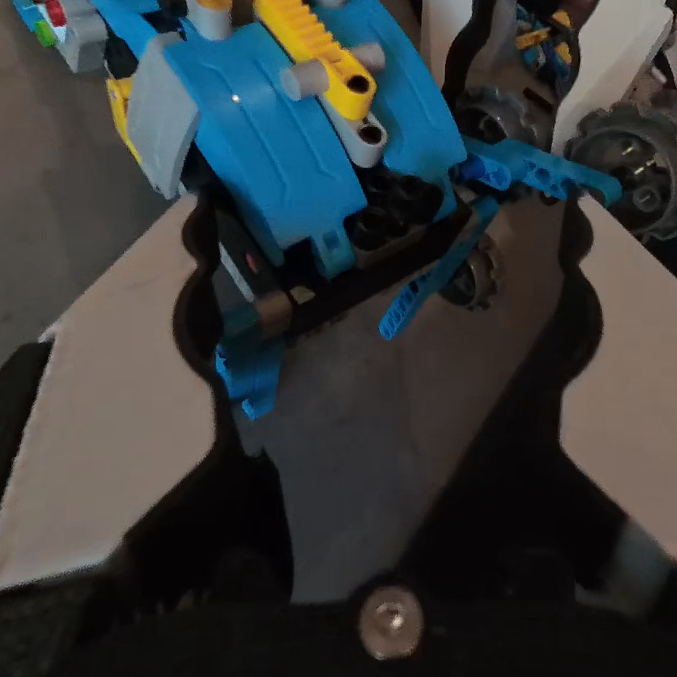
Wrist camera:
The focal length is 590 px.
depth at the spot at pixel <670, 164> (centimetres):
13.4
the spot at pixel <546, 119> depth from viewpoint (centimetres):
36.8
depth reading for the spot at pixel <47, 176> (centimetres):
18.9
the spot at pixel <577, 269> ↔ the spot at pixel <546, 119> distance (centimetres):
32.0
